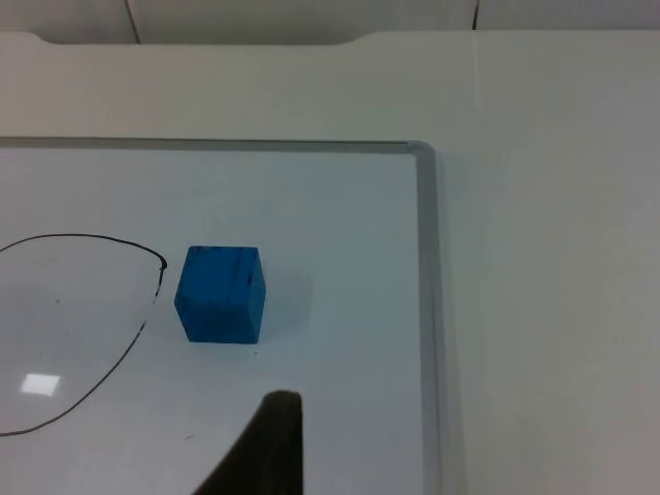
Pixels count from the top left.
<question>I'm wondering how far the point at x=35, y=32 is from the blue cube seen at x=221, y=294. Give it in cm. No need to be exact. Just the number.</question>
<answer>55</answer>
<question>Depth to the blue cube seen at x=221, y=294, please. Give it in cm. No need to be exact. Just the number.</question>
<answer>41</answer>
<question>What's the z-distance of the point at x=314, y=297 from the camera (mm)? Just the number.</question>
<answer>470</answer>
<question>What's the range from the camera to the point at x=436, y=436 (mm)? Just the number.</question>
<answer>396</answer>
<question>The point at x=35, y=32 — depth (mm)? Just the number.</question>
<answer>767</answer>
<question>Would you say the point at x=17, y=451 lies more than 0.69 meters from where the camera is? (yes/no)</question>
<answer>no</answer>
